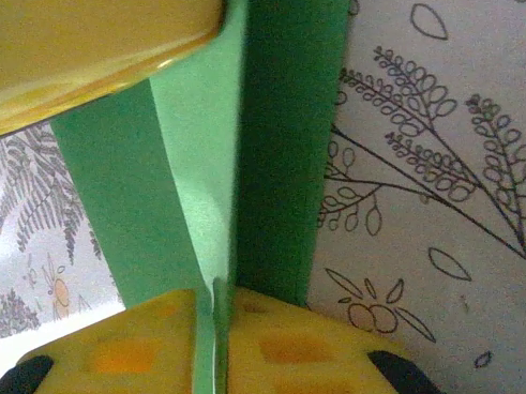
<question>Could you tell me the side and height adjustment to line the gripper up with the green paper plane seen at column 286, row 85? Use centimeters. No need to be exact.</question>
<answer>right by 1 centimetre / up by 5 centimetres</answer>
